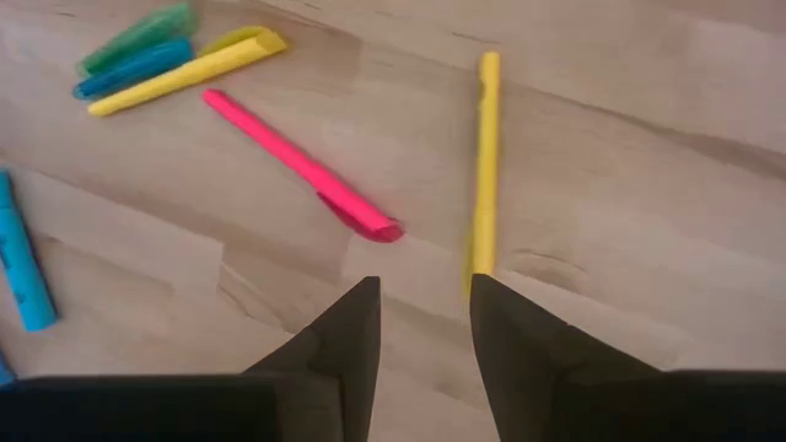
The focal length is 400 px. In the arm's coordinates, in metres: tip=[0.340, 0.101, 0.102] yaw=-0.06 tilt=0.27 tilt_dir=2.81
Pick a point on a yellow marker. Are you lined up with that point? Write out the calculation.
Yellow marker: at (486, 160)
Spot straight below the gripper: (463, 200)
Offset right in the image ≈ 0.011 m
Offset up in the image ≈ 0.023 m
Image right, in the arm's axes = (cos(yaw), sin(yaw)) = (cos(-0.06), sin(-0.06)) = (0.998, -0.060)
Image up, in the arm's axes = (-sin(yaw), cos(yaw)) = (0.060, 0.998)
Move = offset right × image right + offset up × image up = 0.011 × (0.998, -0.060) + 0.023 × (0.060, 0.998) = (0.012, 0.022) m
Goal = tip + move = (0.340, 0.101) + (0.012, 0.022) = (0.352, 0.123) m
Length of the move = √(0.012² + 0.022²) = 0.025 m
Lined up (within 0.02 m)? 0.025 ≥ 0.02, so no
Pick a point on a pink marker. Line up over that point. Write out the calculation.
Pink marker: at (302, 166)
Spot straight below the gripper: (463, 200)
Offset right in the image ≈ -0.089 m
Offset up in the image ≈ 0.017 m
Image right, in the arm's axes = (cos(yaw), sin(yaw)) = (cos(-0.06), sin(-0.06)) = (0.998, -0.060)
Image up, in the arm's axes = (-sin(yaw), cos(yaw)) = (0.060, 0.998)
Move = offset right × image right + offset up × image up = -0.089 × (0.998, -0.060) + 0.017 × (0.060, 0.998) = (-0.088, 0.022) m
Goal = tip + move = (0.340, 0.101) + (-0.088, 0.022) = (0.252, 0.123) m
Length of the move = √((-0.088)² + 0.022²) = 0.091 m
Lined up already (within 0.02 m)? 0.091 ≥ 0.02, so no
